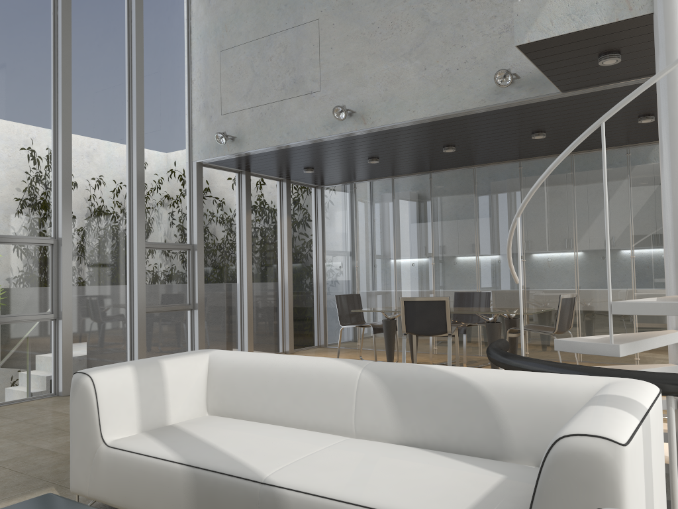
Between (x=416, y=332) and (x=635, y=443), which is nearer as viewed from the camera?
(x=635, y=443)

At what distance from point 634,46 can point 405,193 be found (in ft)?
16.6

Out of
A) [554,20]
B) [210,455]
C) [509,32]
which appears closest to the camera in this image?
[210,455]

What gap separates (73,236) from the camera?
6268mm

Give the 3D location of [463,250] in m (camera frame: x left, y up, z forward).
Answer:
(-1.79, 0.06, 8.45)

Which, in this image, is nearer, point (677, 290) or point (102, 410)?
point (102, 410)

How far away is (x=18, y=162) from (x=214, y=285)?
2911 mm

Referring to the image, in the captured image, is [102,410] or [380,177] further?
[380,177]

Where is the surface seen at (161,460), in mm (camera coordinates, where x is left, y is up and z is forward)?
(783, -909, 2597)

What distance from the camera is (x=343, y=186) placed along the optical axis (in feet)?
31.5

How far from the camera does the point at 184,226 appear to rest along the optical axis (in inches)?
297

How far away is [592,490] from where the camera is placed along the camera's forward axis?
62.3 inches

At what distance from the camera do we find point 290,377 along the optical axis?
3097 mm

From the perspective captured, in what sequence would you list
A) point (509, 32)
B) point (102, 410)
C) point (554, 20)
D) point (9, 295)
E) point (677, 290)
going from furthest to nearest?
point (9, 295) > point (509, 32) > point (554, 20) > point (677, 290) > point (102, 410)

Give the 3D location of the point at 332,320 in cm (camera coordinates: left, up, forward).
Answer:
(10, -109, 971)

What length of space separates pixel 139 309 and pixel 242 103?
275cm

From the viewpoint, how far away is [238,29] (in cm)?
723

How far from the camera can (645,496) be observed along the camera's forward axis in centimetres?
178

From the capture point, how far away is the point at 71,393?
9.76 feet

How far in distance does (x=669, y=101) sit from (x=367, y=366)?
237 cm

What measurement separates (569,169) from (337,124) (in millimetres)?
3304

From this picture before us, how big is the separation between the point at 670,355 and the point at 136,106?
19.6 ft

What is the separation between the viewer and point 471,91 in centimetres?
551
